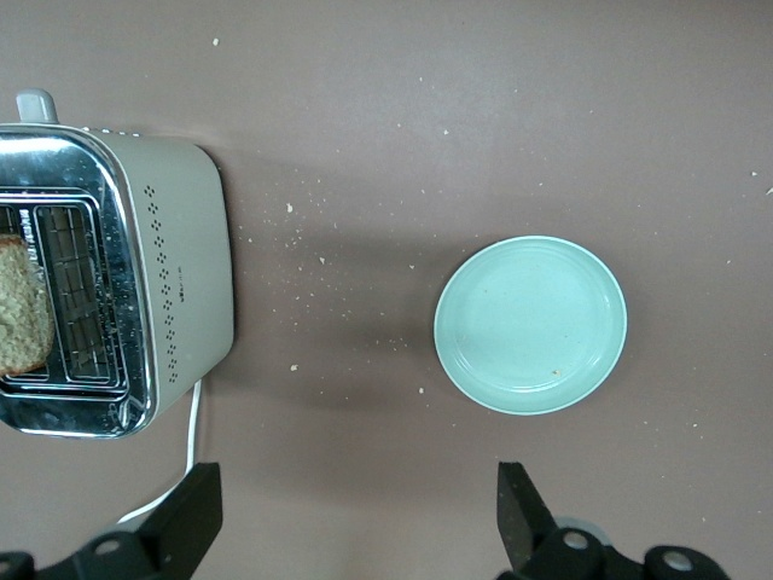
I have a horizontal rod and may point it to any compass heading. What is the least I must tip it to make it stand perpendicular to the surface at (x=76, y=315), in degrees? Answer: 26
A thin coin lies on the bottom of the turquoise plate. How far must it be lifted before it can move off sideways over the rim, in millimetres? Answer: 13
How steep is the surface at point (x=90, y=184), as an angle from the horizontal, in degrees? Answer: 2
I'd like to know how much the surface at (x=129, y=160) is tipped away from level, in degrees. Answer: 90
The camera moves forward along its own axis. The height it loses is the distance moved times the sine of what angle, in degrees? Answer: 74
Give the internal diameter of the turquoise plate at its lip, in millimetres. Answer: 187
